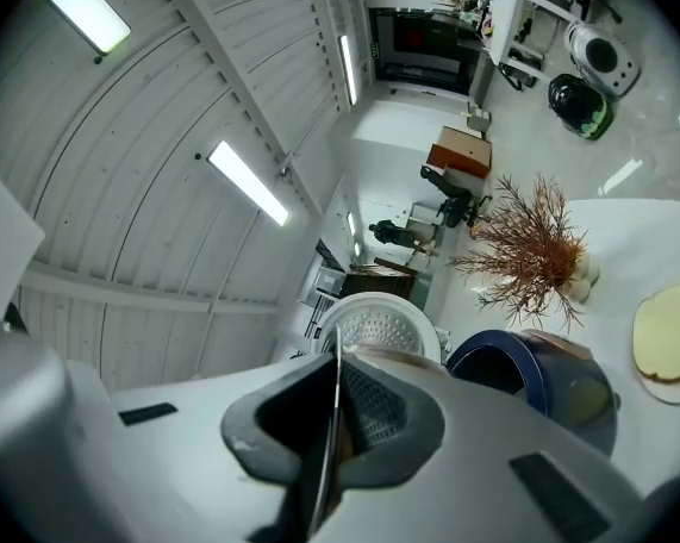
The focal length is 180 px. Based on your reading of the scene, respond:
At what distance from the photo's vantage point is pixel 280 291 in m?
3.254

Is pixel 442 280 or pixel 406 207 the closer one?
pixel 442 280

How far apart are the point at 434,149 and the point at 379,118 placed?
1.258 m

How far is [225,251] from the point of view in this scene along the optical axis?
6.066 ft

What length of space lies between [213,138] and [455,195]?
294.6 centimetres

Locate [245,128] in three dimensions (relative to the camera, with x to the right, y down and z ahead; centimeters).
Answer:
(-97.5, -148.2, 142.6)

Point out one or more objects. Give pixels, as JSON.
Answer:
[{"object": "rice cooker", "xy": [556, 380]}]

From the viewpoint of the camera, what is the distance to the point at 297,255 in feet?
11.002

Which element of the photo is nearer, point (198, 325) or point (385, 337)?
point (385, 337)

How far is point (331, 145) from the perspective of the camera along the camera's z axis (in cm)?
297.6

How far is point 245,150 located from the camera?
5.118 feet

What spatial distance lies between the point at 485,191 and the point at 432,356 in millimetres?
2982

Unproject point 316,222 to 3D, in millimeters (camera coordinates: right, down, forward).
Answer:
(-468, -972, 3434)

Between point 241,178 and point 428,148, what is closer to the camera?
point 241,178

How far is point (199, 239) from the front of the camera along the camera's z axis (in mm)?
1490

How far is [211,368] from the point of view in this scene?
2062 mm

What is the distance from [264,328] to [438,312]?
3107mm

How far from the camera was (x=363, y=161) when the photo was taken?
3096 millimetres
